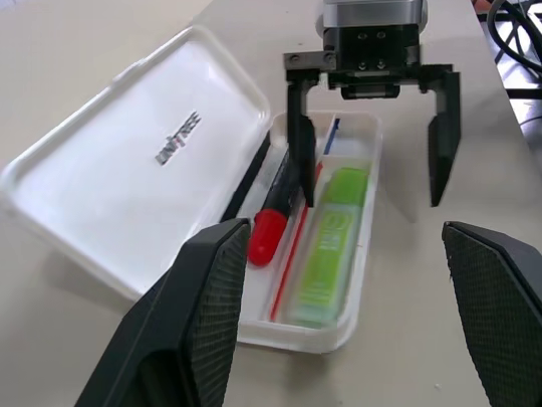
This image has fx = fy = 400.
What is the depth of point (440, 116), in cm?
21.4
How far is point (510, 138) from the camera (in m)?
0.295
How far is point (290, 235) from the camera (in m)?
0.239
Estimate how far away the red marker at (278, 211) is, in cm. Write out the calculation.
Actual size ≈ 1.7 cm
Edges: (263, 205), (289, 216)
Apparent size = sqrt((289 - 263)^2 + (216 - 205)^2) = 28 px
Distance from the camera = focal length * actual size / apparent size = 400 * 1.7 / 28 = 24.3 cm
